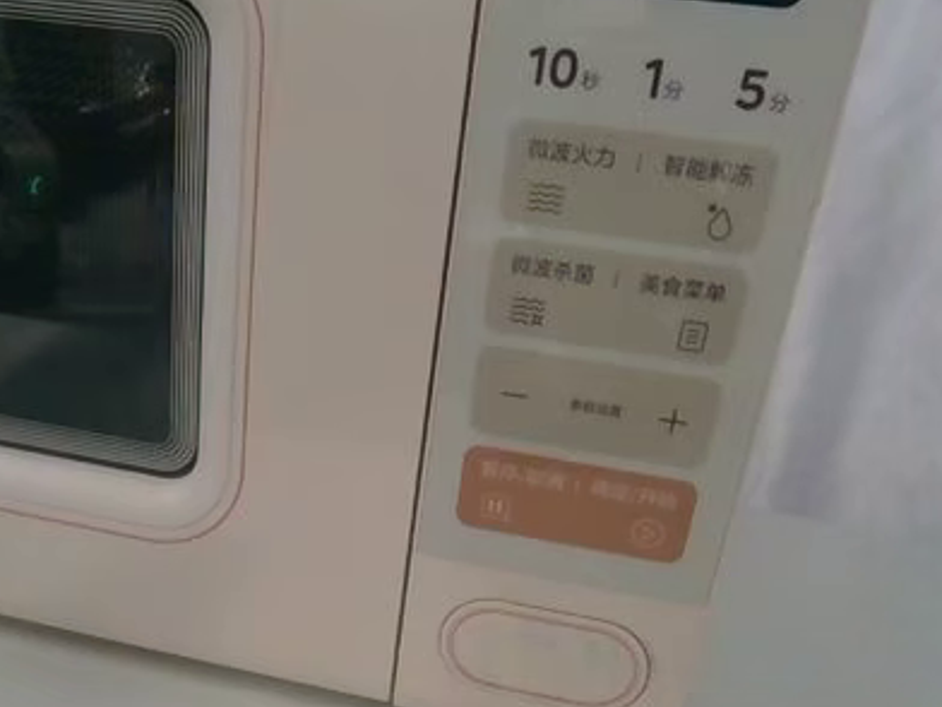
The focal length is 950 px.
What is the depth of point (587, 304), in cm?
22.5
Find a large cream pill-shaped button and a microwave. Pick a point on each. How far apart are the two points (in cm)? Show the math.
Large cream pill-shaped button: pixel (541, 655), depth ≈ 26.3 cm
Microwave: pixel (270, 280), depth ≈ 24.1 cm
Difference in the image plane ≈ 12.3 cm
Depth difference = 26.3 - 24.1 = 2.2 cm
Straight-line distance = √(difference in the image plane² + depth difference²) = √(12.3² + 2.2²) = 12.5 cm
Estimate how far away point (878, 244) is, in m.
0.490
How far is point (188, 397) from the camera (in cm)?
26.2
